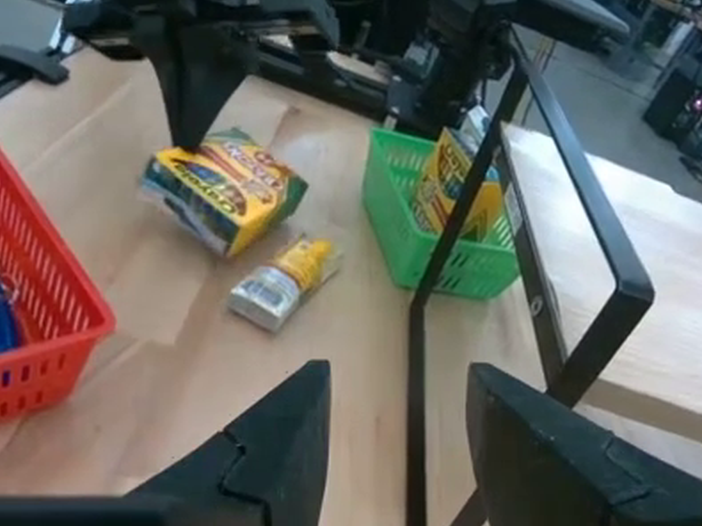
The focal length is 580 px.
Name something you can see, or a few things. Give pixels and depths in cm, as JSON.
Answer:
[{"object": "box", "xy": [226, 191], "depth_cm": 36.8}]

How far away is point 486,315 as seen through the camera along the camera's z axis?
1.441 feet

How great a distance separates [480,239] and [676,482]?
35.1 cm

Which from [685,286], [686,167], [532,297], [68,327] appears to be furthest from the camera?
[686,167]

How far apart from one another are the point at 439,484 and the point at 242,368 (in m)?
0.124

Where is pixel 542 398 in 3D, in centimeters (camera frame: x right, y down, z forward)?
(2.9, 2.1, 8.7)

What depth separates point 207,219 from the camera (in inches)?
14.16

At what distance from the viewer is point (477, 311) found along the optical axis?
43.8cm

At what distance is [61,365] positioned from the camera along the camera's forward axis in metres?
0.240

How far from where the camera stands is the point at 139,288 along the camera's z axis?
1.105 ft

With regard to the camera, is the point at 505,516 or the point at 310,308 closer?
the point at 505,516

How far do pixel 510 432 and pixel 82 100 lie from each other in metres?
0.492

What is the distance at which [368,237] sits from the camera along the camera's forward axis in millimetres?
467

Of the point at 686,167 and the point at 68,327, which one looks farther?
the point at 686,167

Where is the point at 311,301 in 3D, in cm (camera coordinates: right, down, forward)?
(-2.6, 2.6, 38.0)

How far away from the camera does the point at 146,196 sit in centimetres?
37.0

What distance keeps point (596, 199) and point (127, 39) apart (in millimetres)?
331

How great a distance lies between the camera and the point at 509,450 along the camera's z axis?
0.269 ft
